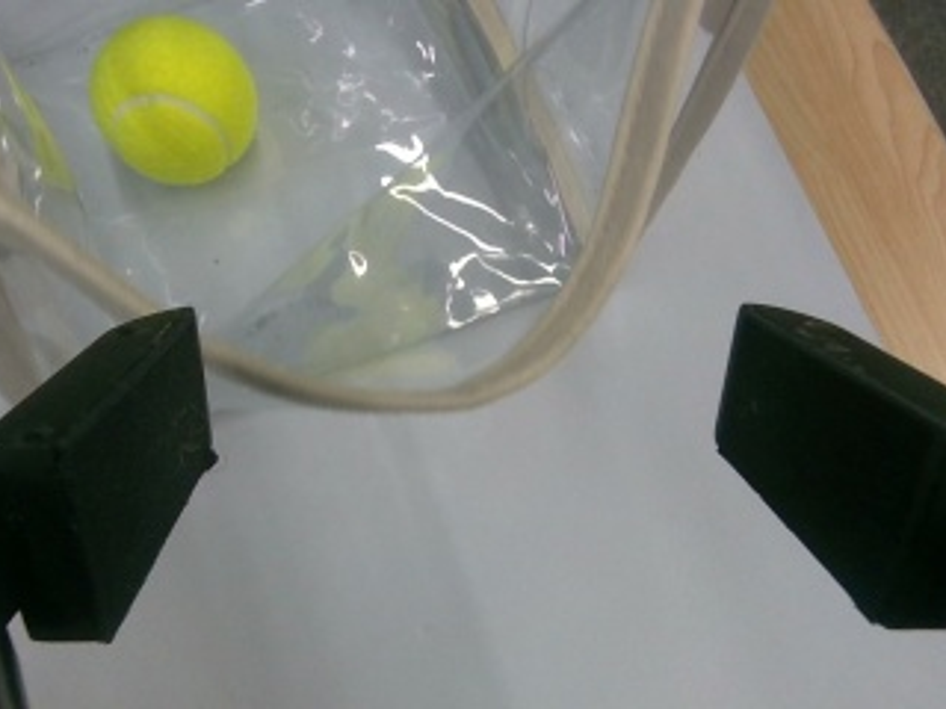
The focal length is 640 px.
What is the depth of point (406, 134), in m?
0.313
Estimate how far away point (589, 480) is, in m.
0.288
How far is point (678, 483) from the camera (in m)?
0.289
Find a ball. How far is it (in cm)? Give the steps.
Pixel: (175, 98)
Opposite edges: (93, 100), (255, 100)
Apparent size = 255 − 93 = 162 px
Actual size ≈ 6.4 cm
Depth = focal length × actual size ÷ apparent size = 640 × 6.4 ÷ 162 = 25.3 cm
